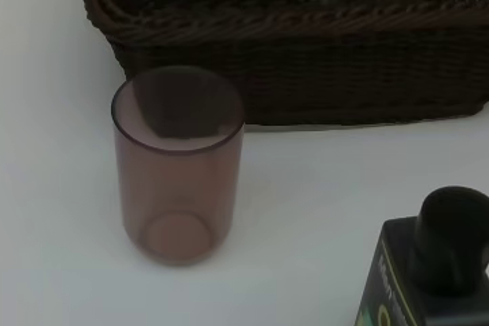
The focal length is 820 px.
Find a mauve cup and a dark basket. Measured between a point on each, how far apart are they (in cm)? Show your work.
Mauve cup: at (179, 115), depth ≈ 43.8 cm
Dark basket: at (335, 23), depth ≈ 46.2 cm
Gap in the image plane ≈ 10.3 cm
Depth gap = 46.2 − 43.8 = 2.4 cm
Distance = √(gap in the image plane² + depth gap²) = √(10.3² + 2.4²) = 10.6 cm
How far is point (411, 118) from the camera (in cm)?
55.3
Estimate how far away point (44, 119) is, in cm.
54.7
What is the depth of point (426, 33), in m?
0.477
